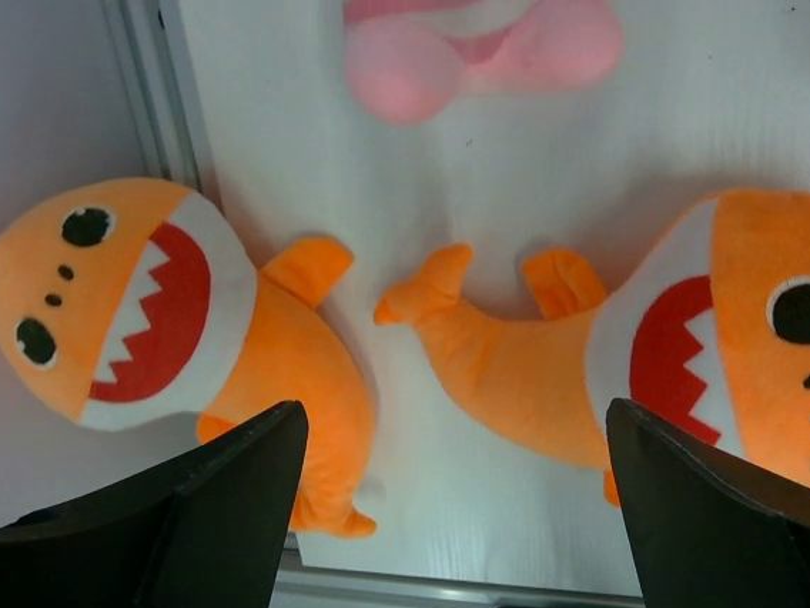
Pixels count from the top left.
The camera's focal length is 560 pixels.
<question>Seen from the wrist camera, if a straight sideways move brings the gripper against the orange shark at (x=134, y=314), which side of the orange shark, left or right, stays untouched?</question>
<answer>left</answer>
<question>If the right half of the photo were blacked out, could you still see the orange shark?</question>
<answer>yes</answer>
